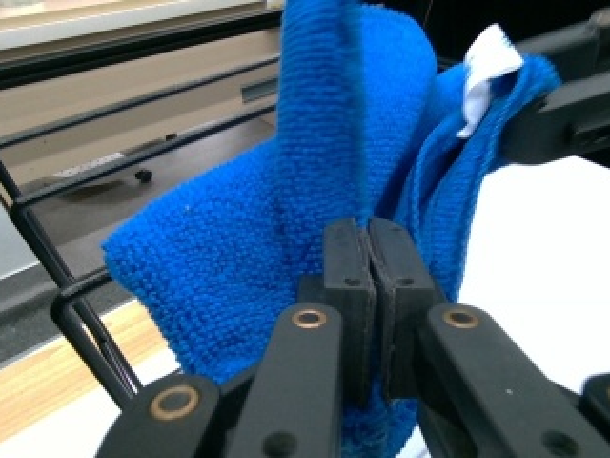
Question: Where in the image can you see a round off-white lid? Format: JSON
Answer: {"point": null}

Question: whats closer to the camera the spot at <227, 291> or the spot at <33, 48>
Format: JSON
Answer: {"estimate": "spot at <227, 291>"}

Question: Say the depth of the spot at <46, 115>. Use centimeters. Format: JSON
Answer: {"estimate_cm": 112.9}

